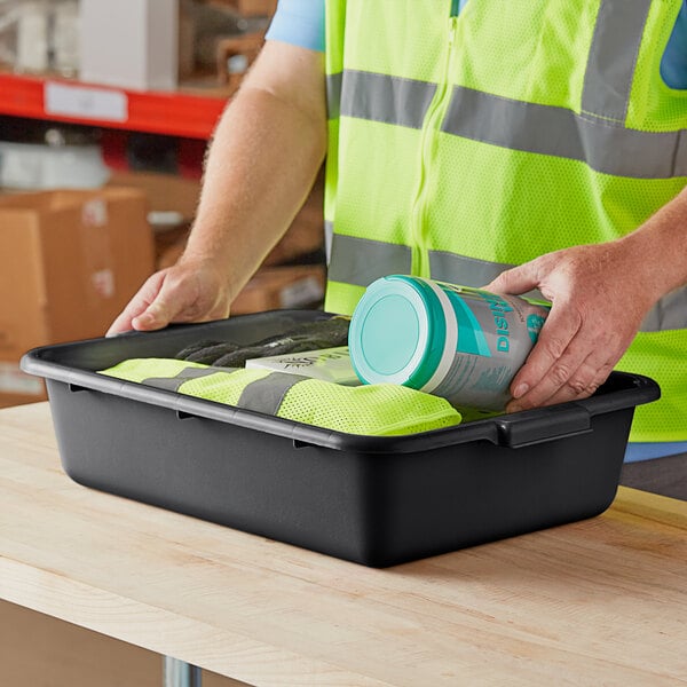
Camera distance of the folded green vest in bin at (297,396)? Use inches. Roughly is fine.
74 in
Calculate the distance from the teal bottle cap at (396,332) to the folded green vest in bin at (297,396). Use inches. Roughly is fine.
5 in
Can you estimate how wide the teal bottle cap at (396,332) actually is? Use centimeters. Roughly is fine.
10 cm
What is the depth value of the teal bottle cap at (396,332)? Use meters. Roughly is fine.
1.93 m
